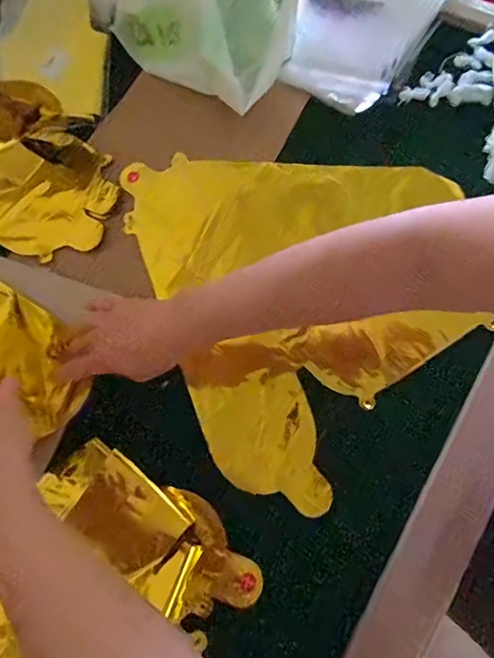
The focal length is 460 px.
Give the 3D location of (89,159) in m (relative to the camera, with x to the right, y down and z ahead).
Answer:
(-0.197, -0.216, 0.585)

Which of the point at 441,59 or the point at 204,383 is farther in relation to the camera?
the point at 441,59

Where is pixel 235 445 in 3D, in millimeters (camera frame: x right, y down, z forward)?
(-10, 113, 472)

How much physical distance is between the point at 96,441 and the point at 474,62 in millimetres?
630

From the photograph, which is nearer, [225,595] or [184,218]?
[225,595]

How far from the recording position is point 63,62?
62.5 centimetres

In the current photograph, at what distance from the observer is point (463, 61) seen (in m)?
0.54

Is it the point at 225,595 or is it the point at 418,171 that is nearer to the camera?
the point at 225,595

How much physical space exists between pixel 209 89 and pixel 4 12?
14.62 inches

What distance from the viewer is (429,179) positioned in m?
0.51

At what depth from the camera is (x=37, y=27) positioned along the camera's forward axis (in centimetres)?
61.8

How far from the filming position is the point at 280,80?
56.3 centimetres

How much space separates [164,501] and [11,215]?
0.39m

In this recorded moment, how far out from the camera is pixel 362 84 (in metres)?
0.54

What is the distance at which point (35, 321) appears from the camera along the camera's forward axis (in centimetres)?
51.7

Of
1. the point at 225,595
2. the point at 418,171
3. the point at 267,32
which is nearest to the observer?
the point at 225,595

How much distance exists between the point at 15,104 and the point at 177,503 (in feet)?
1.61

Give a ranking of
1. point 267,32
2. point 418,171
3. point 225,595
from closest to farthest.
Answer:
point 225,595 → point 418,171 → point 267,32

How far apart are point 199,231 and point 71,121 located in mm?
252

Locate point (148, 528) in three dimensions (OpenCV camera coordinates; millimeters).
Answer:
(-88, 180, 455)

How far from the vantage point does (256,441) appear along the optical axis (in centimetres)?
47.2

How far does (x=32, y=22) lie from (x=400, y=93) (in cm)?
50.4

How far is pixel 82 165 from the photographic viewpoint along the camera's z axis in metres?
0.58
